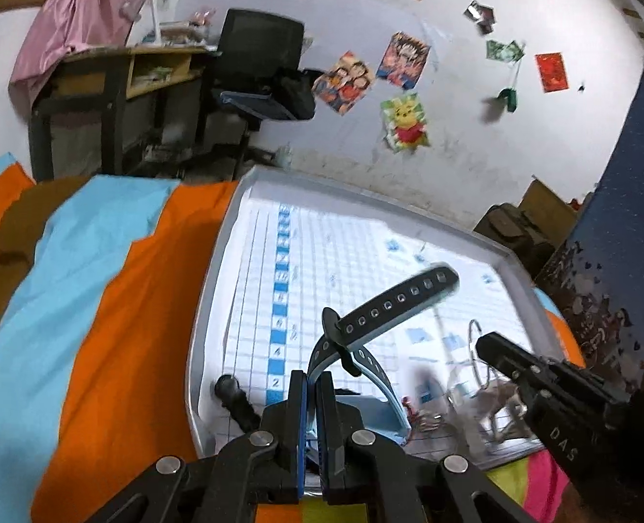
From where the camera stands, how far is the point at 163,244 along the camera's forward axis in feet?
0.96

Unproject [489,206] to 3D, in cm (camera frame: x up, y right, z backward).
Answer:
(49.7, 138.0, -217.8)

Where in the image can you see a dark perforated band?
(391, 305)

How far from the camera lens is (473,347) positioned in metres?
0.24

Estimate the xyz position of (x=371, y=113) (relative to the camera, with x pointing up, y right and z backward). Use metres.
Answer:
(0.961, 0.321, -1.745)

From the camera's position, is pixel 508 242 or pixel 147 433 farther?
pixel 508 242

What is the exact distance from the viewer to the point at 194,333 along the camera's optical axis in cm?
13.3

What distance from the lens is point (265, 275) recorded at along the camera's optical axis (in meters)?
0.21

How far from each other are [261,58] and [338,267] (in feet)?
5.01

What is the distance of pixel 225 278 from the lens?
182mm

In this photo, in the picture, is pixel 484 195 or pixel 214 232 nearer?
pixel 214 232

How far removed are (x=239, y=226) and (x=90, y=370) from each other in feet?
0.53

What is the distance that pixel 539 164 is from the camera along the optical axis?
1.92m

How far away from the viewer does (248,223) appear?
241mm

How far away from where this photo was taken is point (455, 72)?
1541mm

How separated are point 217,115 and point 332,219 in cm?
173.2

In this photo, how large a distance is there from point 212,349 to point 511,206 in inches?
61.56
